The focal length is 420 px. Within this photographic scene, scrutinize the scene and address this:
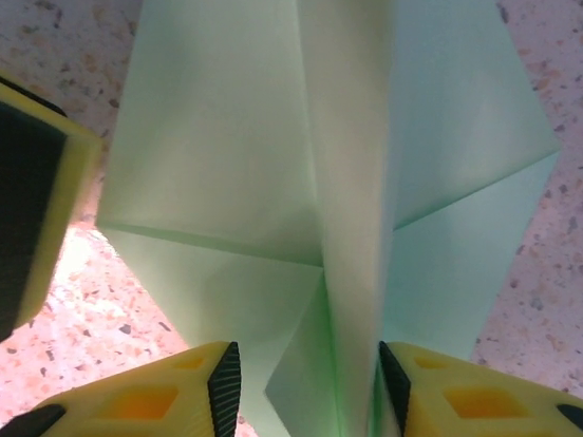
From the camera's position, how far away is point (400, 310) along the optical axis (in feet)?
0.35

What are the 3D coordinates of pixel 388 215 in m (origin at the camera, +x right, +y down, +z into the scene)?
(0.024, -0.001, 0.102)

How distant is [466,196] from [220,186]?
61 mm

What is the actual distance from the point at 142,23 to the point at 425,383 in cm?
9.8

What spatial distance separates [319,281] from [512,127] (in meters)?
0.06

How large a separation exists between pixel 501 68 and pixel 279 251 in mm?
70

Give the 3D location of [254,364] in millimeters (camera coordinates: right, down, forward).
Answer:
(-10, 39, 111)

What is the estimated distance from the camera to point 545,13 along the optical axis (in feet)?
0.31

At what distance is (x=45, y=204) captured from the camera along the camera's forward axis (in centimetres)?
6.1

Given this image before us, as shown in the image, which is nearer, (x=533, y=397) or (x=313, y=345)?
(x=533, y=397)

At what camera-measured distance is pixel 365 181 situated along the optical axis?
101 millimetres

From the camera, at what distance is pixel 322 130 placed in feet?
0.33

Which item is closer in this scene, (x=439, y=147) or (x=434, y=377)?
(x=434, y=377)

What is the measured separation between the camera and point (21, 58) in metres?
0.10

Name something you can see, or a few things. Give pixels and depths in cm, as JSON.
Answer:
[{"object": "paper plane", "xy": [226, 110], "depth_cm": 9.9}]

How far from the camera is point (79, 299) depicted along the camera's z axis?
0.360 feet

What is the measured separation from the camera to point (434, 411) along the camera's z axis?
0.06 m

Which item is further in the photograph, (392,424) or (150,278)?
(150,278)
